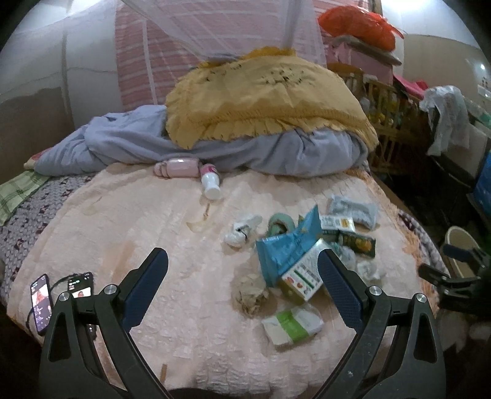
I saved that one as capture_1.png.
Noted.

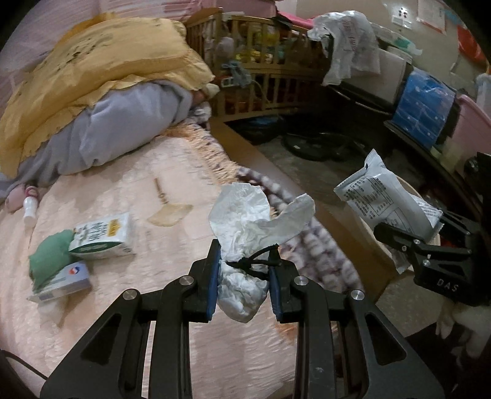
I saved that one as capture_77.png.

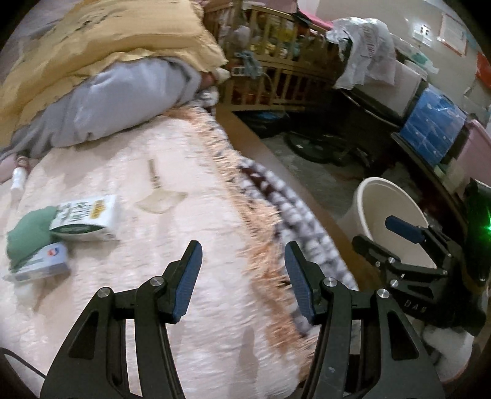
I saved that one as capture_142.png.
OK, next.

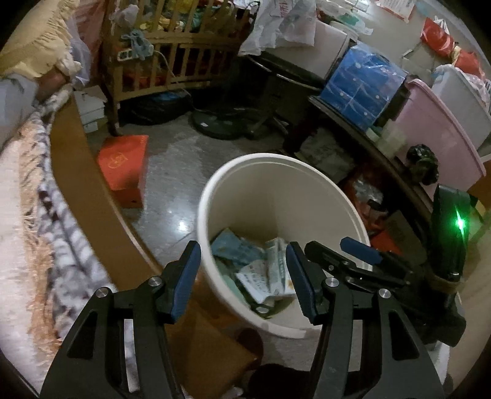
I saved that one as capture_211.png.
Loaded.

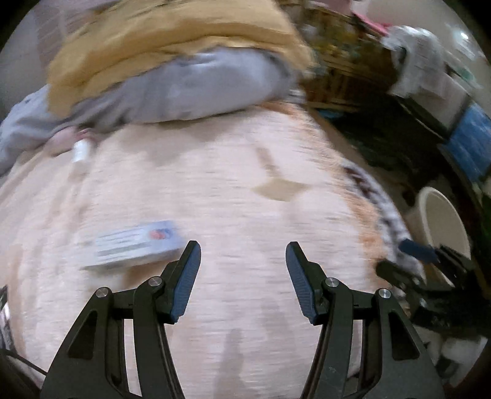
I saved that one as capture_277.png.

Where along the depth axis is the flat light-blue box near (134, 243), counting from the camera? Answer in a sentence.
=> I'd say 0.182m.
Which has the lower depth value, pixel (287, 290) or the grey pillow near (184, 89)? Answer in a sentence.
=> Pixel (287, 290) is closer to the camera.
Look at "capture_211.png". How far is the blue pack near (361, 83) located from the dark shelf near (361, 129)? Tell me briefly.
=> Close to 0.210m.
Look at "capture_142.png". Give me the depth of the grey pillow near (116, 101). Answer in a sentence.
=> The depth is 0.236m.
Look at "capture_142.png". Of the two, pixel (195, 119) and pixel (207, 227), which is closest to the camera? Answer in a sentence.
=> Pretty sure it's pixel (207, 227).
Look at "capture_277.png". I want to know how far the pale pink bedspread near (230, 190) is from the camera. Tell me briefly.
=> Roughly 0.265m.
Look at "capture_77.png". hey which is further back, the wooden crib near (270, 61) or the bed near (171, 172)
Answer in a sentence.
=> The wooden crib is deeper.
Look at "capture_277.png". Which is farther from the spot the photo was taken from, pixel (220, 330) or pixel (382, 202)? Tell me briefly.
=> Pixel (382, 202).
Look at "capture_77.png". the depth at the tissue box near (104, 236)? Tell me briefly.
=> About 0.196m from the camera.
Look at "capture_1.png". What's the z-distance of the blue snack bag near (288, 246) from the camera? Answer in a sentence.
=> That's 0.258m.
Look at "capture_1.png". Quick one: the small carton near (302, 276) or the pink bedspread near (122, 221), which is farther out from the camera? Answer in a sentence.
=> It would be the pink bedspread.
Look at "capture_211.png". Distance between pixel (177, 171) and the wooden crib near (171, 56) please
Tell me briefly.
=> Roughly 0.605m in a straight line.
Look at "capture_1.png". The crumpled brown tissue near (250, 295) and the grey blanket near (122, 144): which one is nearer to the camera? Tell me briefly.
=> Going with the crumpled brown tissue.
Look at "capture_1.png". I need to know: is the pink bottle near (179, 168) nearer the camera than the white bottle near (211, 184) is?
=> no
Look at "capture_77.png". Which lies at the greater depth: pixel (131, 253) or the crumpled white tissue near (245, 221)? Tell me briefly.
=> Pixel (131, 253), by depth.
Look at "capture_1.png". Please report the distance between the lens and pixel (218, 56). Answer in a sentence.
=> Pixel (218, 56) sits about 0.518m away.
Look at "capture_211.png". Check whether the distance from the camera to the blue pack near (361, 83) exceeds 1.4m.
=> no
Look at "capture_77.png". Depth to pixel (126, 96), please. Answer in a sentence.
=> I'd say 0.268m.
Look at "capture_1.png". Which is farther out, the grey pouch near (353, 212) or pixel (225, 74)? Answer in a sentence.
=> Pixel (225, 74) lies farther out.
